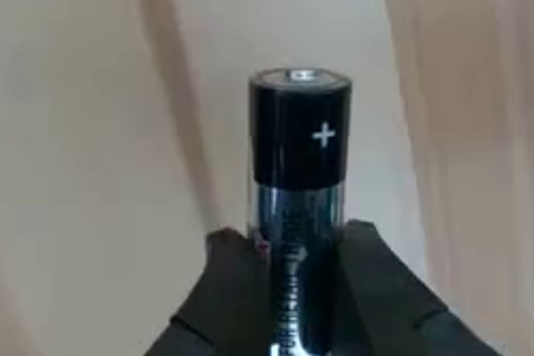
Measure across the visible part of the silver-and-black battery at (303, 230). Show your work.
Real size ≈ 1.2 cm
Edges: (250, 230), (338, 230)
Size in pixels = 338 − 250 = 88 px
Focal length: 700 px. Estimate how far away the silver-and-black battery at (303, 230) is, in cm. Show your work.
Distance = focal length × real size ÷ size in pixels = 700 × 1.2 ÷ 88 = 9.5 cm
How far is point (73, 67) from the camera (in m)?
0.130
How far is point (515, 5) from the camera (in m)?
0.124
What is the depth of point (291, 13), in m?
0.125
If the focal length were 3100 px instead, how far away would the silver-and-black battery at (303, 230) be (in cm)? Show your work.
Distance = focal length × real size ÷ size in pixels = 3100 × 1.2 ÷ 88 = 42.3 cm
